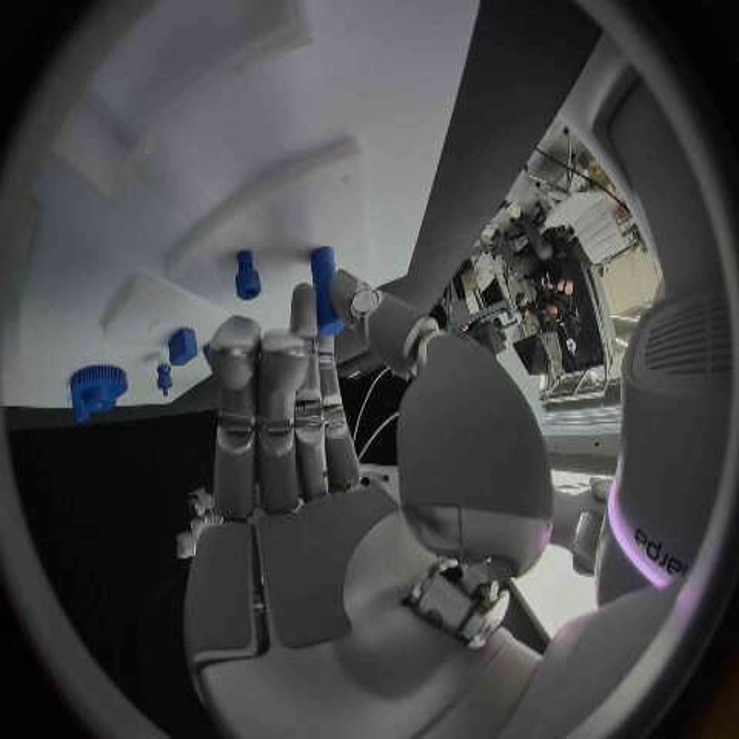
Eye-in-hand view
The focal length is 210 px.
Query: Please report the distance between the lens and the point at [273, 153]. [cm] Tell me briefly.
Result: Measured from the camera, the point at [273, 153] is 6.1 cm away.
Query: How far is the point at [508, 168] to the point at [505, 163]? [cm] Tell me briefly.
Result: The distance separating the point at [508, 168] and the point at [505, 163] is roughly 0.9 cm.
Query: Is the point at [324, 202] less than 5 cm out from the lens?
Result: no
